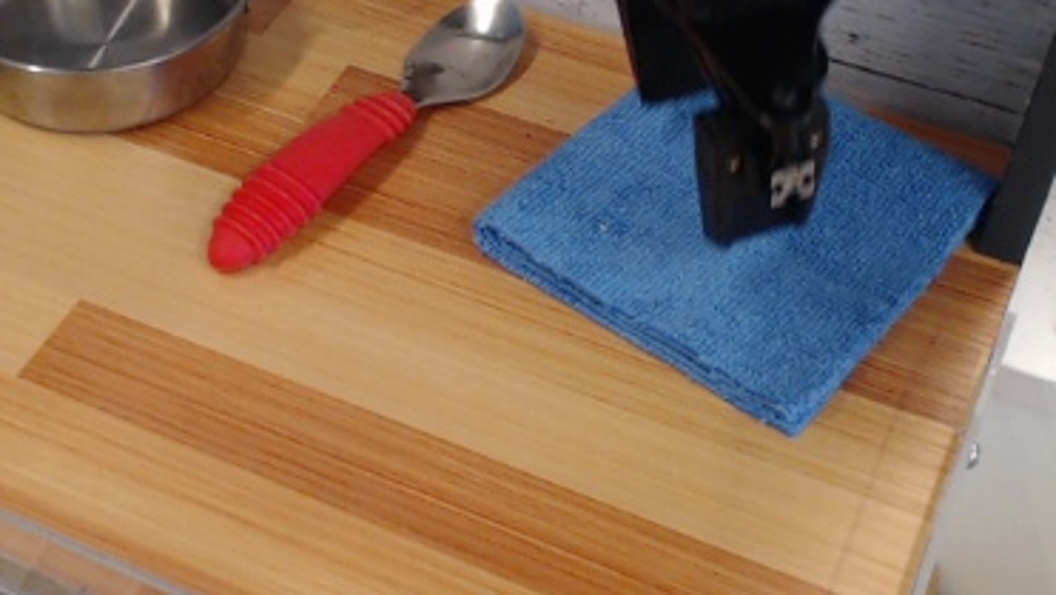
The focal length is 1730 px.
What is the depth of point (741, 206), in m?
0.418
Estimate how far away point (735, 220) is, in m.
0.422
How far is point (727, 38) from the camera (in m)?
0.396
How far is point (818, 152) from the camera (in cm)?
40.7
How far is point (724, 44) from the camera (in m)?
0.395
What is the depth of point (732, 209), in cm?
41.8
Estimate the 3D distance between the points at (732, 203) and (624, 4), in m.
0.069
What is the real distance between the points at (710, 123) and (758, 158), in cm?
1.4
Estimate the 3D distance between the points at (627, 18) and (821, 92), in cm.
7.2
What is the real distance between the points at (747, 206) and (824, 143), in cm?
3.1
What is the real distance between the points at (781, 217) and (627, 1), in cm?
6.8
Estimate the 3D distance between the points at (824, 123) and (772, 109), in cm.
2.6
